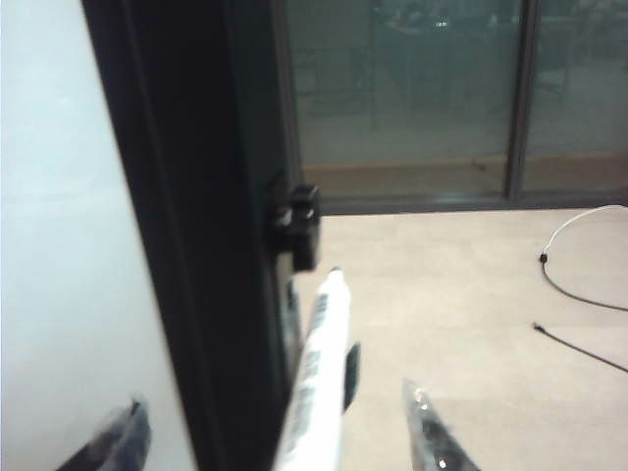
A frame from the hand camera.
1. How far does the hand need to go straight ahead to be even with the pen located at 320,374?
3.2 cm
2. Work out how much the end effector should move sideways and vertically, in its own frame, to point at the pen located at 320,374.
right: 0.8 cm and down: 2.7 cm
